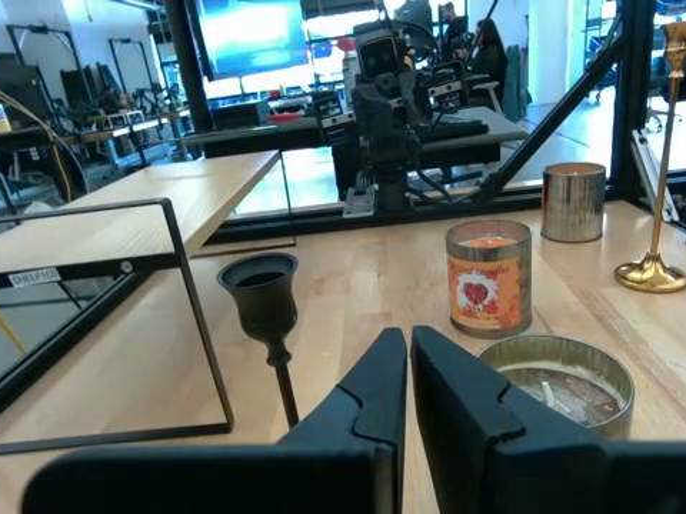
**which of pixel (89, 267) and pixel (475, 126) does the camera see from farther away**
pixel (475, 126)

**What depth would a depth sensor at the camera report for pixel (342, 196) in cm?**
102.7

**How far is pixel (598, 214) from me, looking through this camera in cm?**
57.7

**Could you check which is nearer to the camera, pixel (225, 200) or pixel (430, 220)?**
pixel (225, 200)

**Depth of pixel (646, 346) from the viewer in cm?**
36.9

